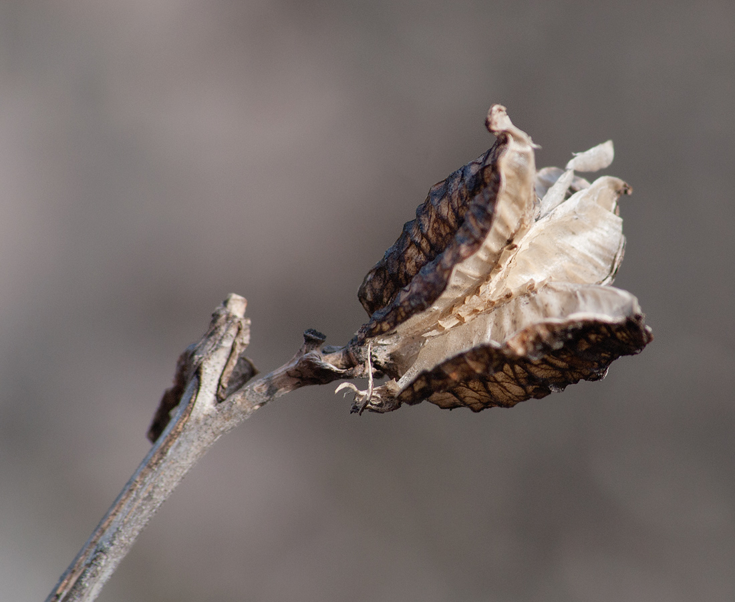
Q1. I need the width of the dried flower husk. I need it in millimeters. No need to be exact. Format: JSON
A1. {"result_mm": 17}

Q2. Please tell me how long the dried flower husk is. I need it in millimeters. No need to be exact. Format: JSON
A2. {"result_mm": 25}

Q3. Along the viewing direction, how far away is the dried flower husk? I need it in millimeters. No need to be exact. Format: JSON
A3. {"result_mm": 55}

